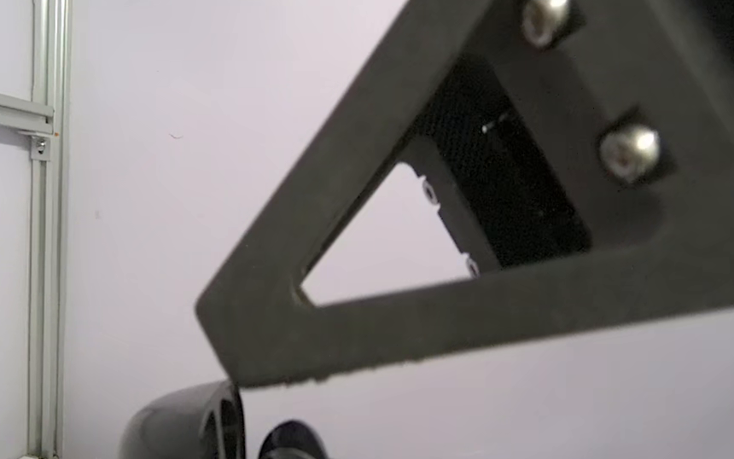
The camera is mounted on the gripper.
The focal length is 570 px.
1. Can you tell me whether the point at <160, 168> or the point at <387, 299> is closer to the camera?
The point at <387, 299>
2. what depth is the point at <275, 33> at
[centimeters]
Around 65.7 centimeters
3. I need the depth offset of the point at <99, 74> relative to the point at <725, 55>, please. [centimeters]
Around 60.4 centimeters
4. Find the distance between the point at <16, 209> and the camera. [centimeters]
Around 65.0 centimeters
